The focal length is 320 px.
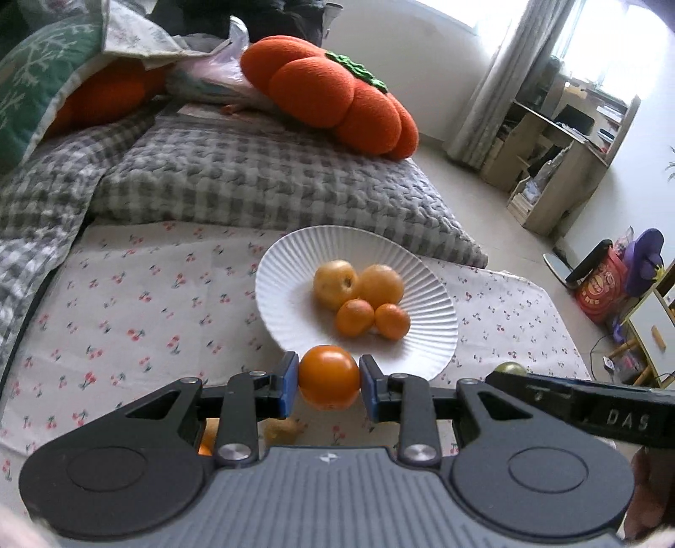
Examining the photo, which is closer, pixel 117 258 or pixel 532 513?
pixel 532 513

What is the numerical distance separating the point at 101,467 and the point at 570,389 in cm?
16.2

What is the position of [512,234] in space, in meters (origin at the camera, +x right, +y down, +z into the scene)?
(1.087, -0.317, 1.605)

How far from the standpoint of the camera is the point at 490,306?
17.28 inches

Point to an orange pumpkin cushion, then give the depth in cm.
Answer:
(329,93), 40.0 cm

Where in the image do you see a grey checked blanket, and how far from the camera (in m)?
[253, 177], 0.377 m

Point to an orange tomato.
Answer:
(329,375)

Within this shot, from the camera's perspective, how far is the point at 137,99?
414mm

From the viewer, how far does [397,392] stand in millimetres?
104

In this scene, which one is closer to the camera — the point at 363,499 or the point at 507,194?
the point at 363,499

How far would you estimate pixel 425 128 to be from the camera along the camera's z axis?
2.175 metres

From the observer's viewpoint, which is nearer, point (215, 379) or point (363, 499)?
point (363, 499)

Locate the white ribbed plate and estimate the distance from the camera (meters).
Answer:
[291, 270], 0.325 meters

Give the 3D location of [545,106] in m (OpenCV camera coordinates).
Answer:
(1.737, -1.454, 1.738)

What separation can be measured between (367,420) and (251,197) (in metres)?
0.291

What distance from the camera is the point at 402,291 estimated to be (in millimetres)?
329

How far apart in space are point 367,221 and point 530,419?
1.254 ft

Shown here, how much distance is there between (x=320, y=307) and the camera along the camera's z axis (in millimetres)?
325

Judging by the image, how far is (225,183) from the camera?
14.32 inches

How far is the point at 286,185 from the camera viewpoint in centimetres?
39.1

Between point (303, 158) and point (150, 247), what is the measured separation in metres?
0.247
